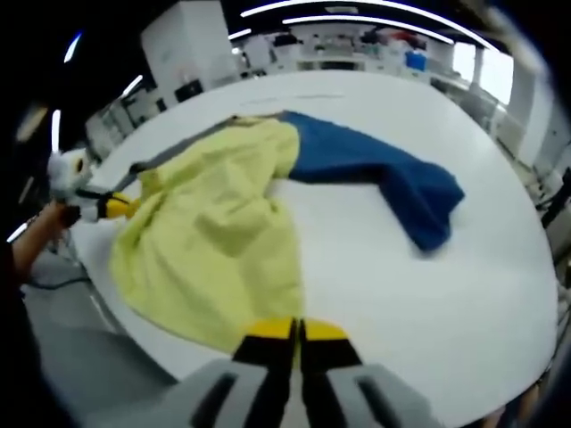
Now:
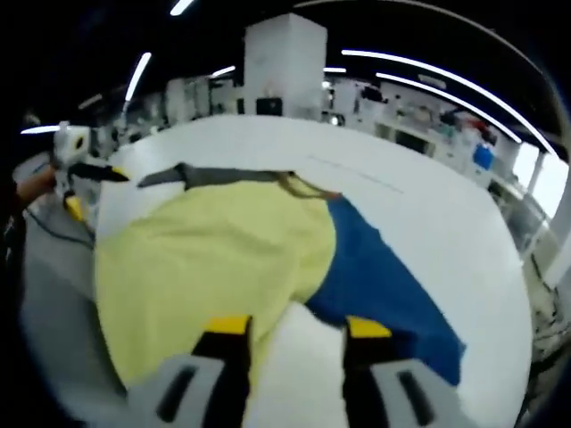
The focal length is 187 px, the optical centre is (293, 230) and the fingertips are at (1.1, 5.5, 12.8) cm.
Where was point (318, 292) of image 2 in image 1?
[296, 167]
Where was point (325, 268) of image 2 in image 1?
[296, 151]
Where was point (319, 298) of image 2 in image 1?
[300, 169]
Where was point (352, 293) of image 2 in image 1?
[328, 158]
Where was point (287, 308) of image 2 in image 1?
[273, 182]
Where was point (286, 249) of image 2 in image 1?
[259, 151]
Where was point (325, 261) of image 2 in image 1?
[294, 147]
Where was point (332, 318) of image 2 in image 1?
[319, 179]
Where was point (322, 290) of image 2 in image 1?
[300, 163]
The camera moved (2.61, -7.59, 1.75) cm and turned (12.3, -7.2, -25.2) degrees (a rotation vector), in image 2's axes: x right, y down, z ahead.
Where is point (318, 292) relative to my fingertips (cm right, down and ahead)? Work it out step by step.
Match in image 1: (296, 167)
Lens distortion: small
Corrected for the turn = (296, 167) rotated by (-12.3, 7.2, 25.2) degrees = (336, 219)
Disparity in y = 219 - 292 = -73 px
Pixels from centre = 219 - 230 = -11 px
Depth = (focal length · move down - pixels from centre · move ahead) / disparity = (187 · (-7.59) - (-11) · 1.75) / (-73) = (-1419.33 - (-19.25)) / (-73) = -1400.08 / (-73) = 19.2 cm
Right of the camera ≈ 2.7 cm
Down from the camera ≈ 6.6 cm
From the fingertips = (right, down, depth) - fingertips = (2.7, 6.6, 19.2) - (1.1, 5.5, 12.8) = (1.6, 1.1, 6.4) cm
Between the fingers? no
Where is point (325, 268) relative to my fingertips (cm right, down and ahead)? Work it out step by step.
Match in image 1: (296, 151)
Lens distortion: too large to triangulate
Depth ≈ 20.6 cm
Right of the camera = (x - centre x) · depth / focal length = (325 - 293) · 20.6 / 187 = 3.5 cm
Down from the camera = (y - centre y) · depth / focal length = (268 - 230) · 20.6 / 187 = 4.2 cm
From the fingertips = (right, down, depth) - fingertips = (3.5, 4.2, 20.6) - (1.1, 5.5, 12.8) = (2.4, -1.3, 7.8) cm
Between the fingers? no
